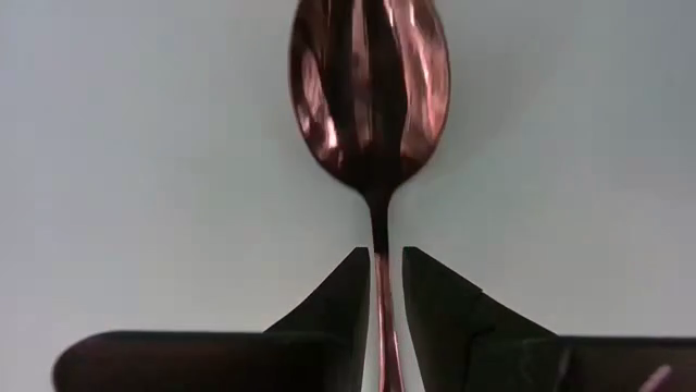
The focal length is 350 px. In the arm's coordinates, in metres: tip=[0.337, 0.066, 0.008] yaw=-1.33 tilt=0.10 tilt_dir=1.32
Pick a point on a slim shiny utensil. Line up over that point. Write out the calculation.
Slim shiny utensil: pixel (368, 45)
Where the gripper would land: (384, 238)
Offset right in the image ≈ -0.006 m
Offset up in the image ≈ 0.063 m
Image right, in the arm's axes = (cos(yaw), sin(yaw)) = (cos(-1.33), sin(-1.33)) = (0.238, -0.971)
Image up, in the arm's axes = (-sin(yaw), cos(yaw)) = (0.971, 0.238)
Move = offset right × image right + offset up × image up = -0.006 × (0.238, -0.971) + 0.063 × (0.971, 0.238) = (0.060, 0.021) m
New position = tip + move = (0.337, 0.066) + (0.060, 0.021) = (0.397, 0.087) m
Distance to move = √(0.060² + 0.021²) = 0.064 m
Already lined up (within 0.02 m)? 0.064 ≥ 0.02, so no
